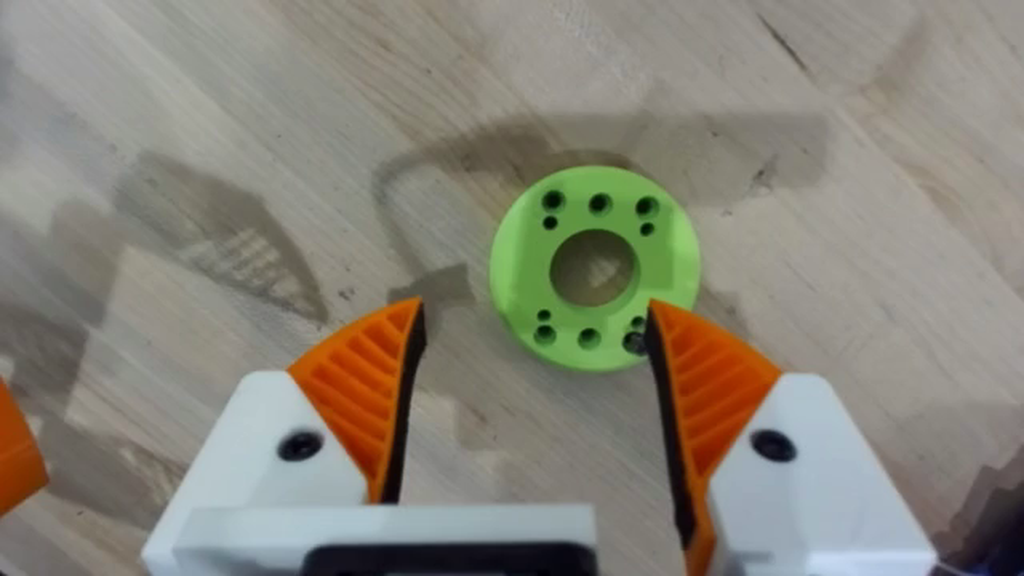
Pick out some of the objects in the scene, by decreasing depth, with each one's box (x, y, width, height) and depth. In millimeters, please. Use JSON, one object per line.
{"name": "green round plastic disc", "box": [490, 166, 211, 205], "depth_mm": 242}
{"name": "orange plastic object", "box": [0, 381, 48, 134], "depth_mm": 122}
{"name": "orange plastic object", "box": [288, 298, 138, 206], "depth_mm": 115}
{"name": "orange plastic object", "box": [645, 301, 136, 275], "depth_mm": 115}

